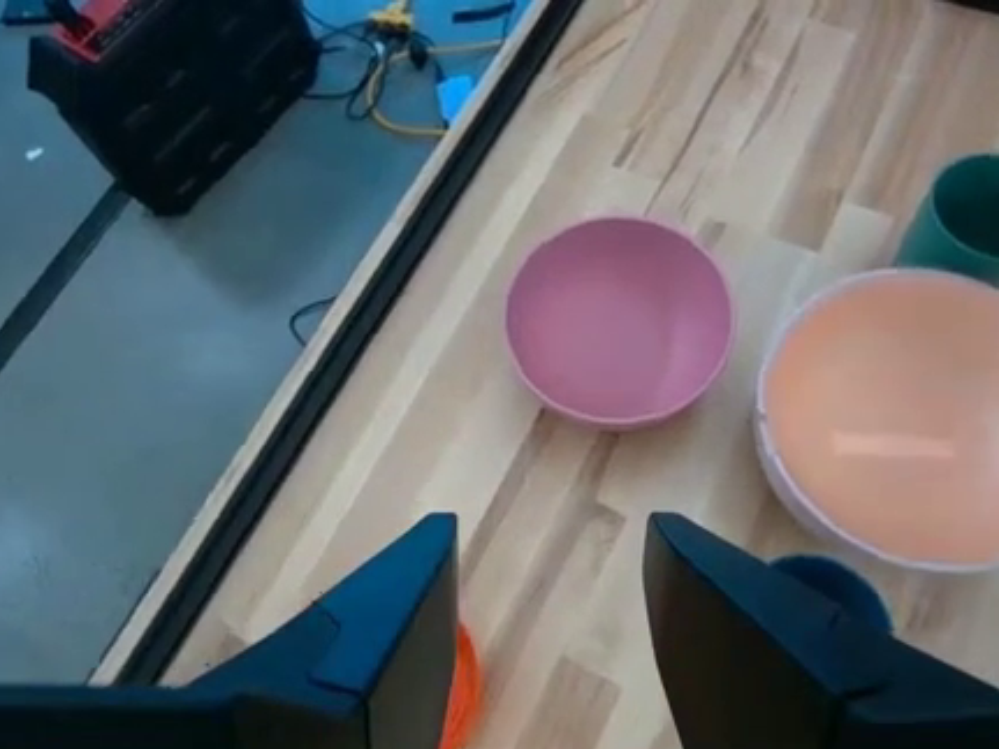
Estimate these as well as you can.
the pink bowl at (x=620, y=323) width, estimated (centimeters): 14.9
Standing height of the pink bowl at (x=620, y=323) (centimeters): 5.9
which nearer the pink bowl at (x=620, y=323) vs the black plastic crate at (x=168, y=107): pink bowl
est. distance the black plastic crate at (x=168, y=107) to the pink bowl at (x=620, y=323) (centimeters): 124.4
